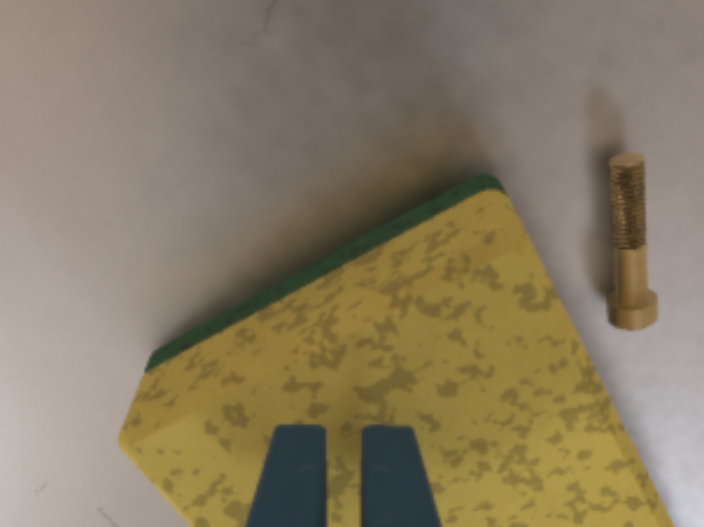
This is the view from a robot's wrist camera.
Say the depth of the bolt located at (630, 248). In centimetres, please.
12.4 centimeters
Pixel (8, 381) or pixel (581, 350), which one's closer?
Pixel (581, 350)
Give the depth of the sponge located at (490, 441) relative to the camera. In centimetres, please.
11.4 centimeters
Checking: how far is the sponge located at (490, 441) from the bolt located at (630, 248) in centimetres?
3.7 centimeters
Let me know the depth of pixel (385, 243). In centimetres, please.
12.0 centimeters
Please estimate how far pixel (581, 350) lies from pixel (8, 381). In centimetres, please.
9.7 centimeters
